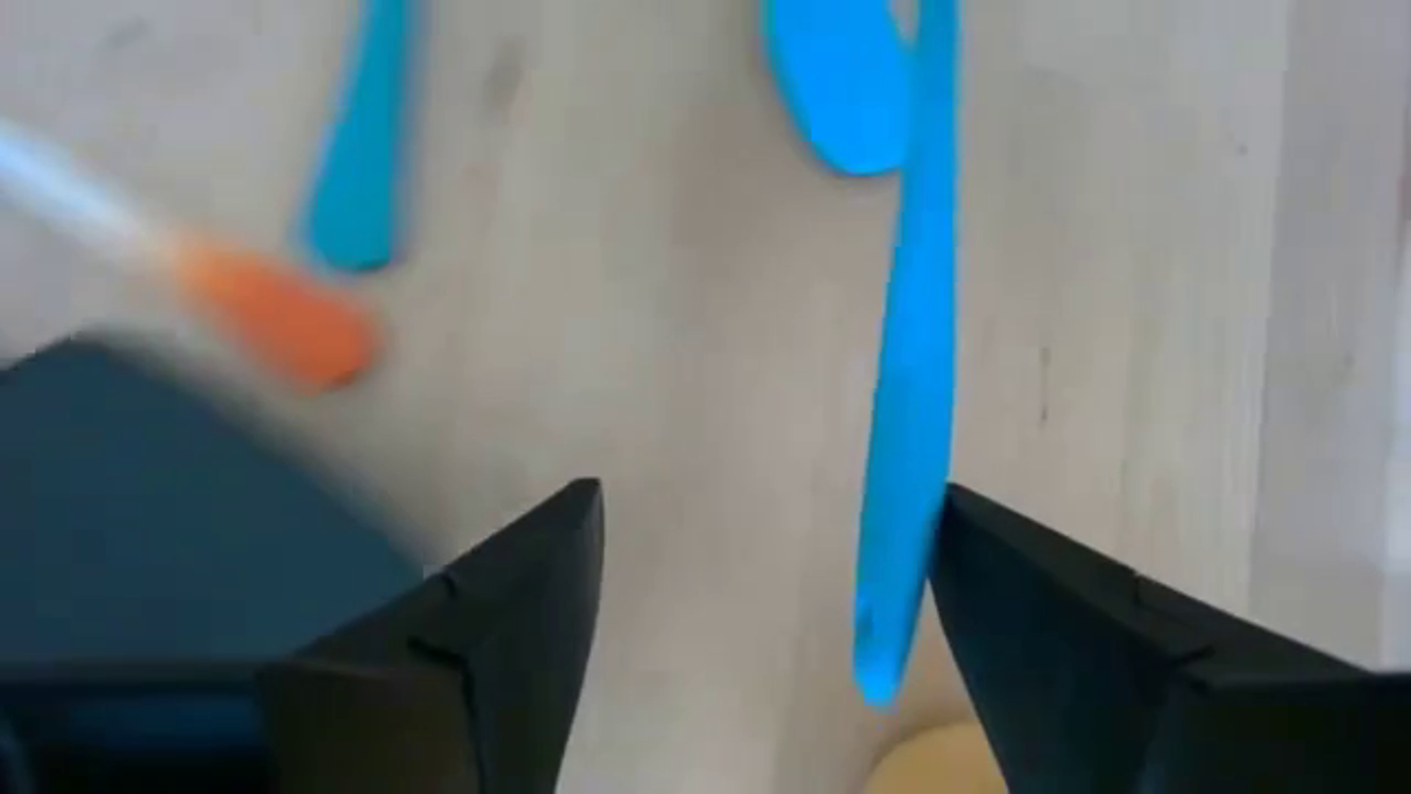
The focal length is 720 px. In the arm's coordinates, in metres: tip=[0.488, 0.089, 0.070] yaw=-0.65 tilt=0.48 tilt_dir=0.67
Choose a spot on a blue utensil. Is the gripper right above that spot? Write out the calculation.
Blue utensil: pixel (356, 201)
Spot straight below the gripper: (704, 497)
Offset right in the picture ≈ -0.090 m
Offset up in the picture ≈ 0.074 m
Picture right, in the arm's axes = (cos(yaw), sin(yaw)) = (cos(-0.65), sin(-0.65)) = (0.796, -0.605)
Picture up, in the arm's axes = (-sin(yaw), cos(yaw)) = (0.605, 0.796)
Move = offset right × picture right + offset up × picture up = -0.090 × (0.796, -0.605) + 0.074 × (0.605, 0.796) = (-0.027, 0.113) m
Target = tip + move = (0.488, 0.089) + (-0.027, 0.113) = (0.461, 0.202) m
Length of the move = √((-0.027)² + 0.113²) = 0.116 m
Lined up (within 0.02 m)? 0.116 ≥ 0.02, so no
